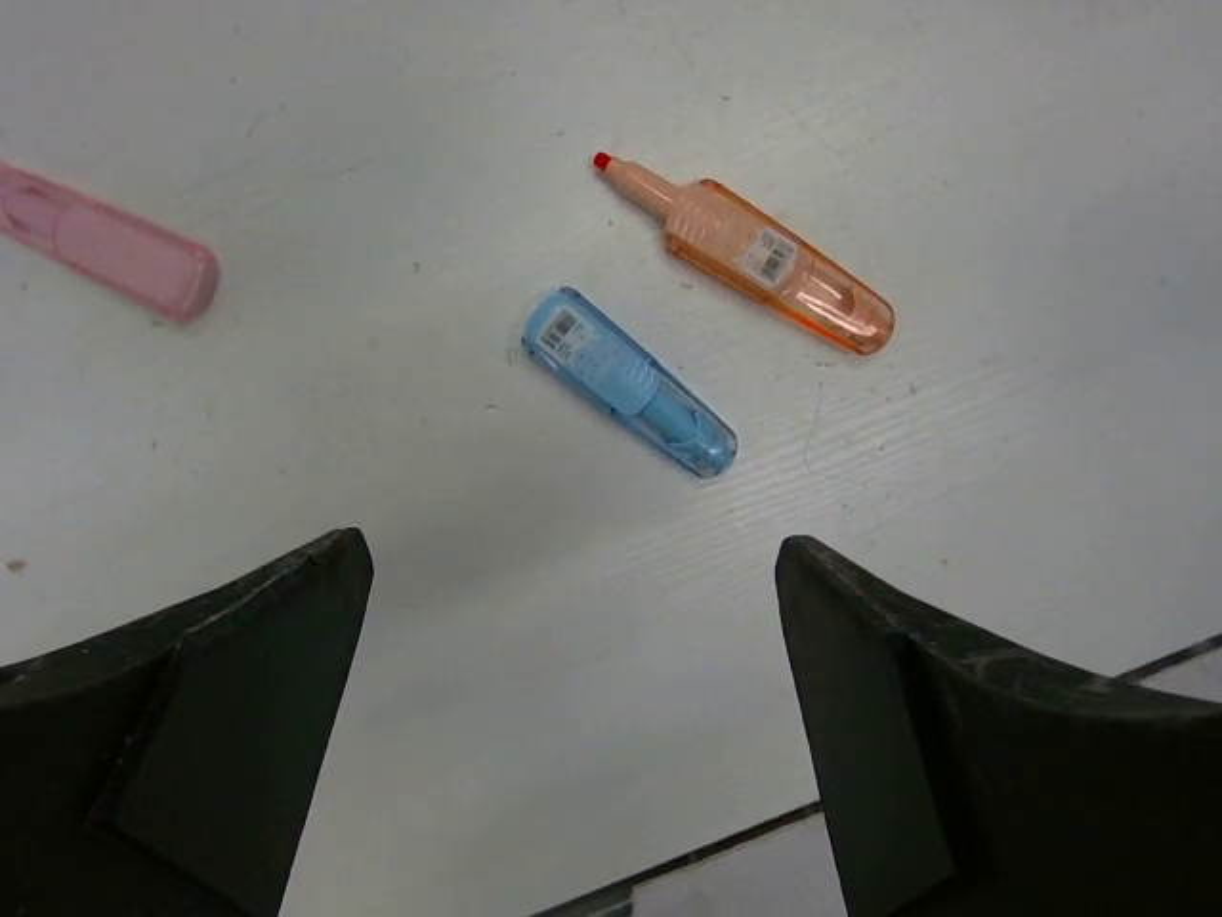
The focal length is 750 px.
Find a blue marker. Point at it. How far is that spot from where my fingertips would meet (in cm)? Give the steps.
Where the fingertips would meet: at (569, 550), depth ≈ 14.9 cm
Blue marker: at (631, 379), depth ≈ 25.4 cm
Forward = object depth − fingertip depth = 25.4 − 14.9 = 10.5 cm
Right of the fingertips ≈ 1.7 cm
Down from the fingertips ≈ -4.6 cm
Total distance = √(forward² + right² + down²) = √(10.5² + 1.7² + (-4.6)²) = 11.6 cm
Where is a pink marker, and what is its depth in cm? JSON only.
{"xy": [105, 237], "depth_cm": 24.9}
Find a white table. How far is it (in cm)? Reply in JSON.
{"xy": [384, 98], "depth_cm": 25.4}
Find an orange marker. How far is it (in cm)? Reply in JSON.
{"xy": [764, 258], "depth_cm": 24.9}
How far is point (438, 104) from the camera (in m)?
0.26
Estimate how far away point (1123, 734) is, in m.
0.05
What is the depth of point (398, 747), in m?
0.28
